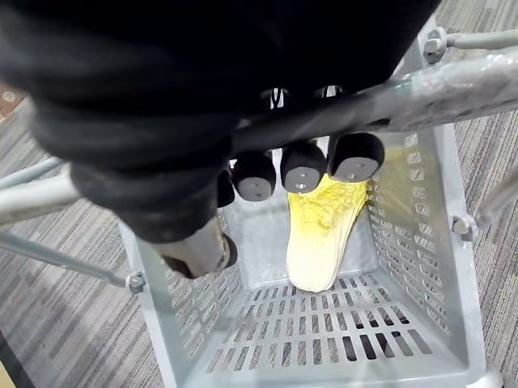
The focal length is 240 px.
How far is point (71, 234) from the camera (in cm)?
81.8
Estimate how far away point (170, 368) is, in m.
0.209
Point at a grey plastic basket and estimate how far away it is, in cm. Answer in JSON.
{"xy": [396, 322], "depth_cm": 23.4}
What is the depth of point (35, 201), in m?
0.091
